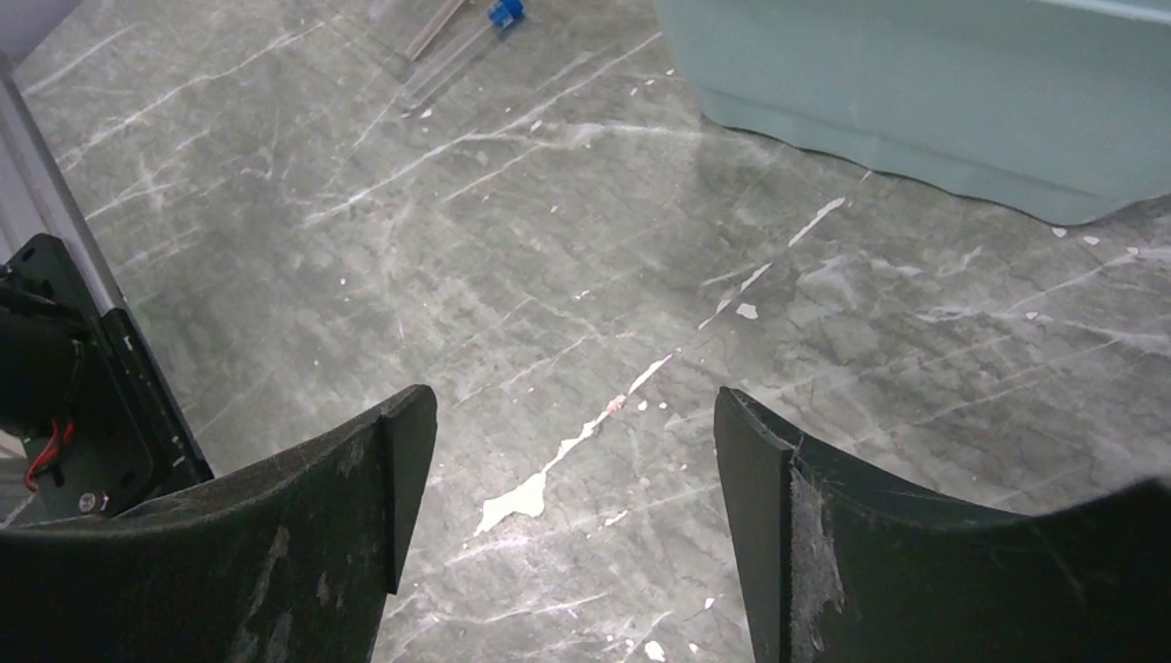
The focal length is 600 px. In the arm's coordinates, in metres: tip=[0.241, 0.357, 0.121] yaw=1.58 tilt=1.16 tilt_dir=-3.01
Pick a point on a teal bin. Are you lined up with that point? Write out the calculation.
Teal bin: at (993, 97)
Going straight down, the gripper lands at: (654, 443)
Error right in the picture ≈ 0.116 m
Error up in the picture ≈ 0.088 m
Picture right, in the arm's axes = (cos(yaw), sin(yaw)) = (cos(1.58), sin(1.58)) = (-0.009, 1.000)
Picture up, in the arm's axes = (-sin(yaw), cos(yaw)) = (-1.000, -0.009)
Move = error right × picture right + error up × picture up = 0.116 × (-0.009, 1.000) + 0.088 × (-1.000, -0.009) = (-0.089, 0.115) m
Target = tip + move = (0.241, 0.357) + (-0.089, 0.115) = (0.152, 0.472) m
Distance to move = √((-0.089)² + 0.115²) = 0.145 m
Lined up (within 0.02 m)? 0.145 ≥ 0.02, so no
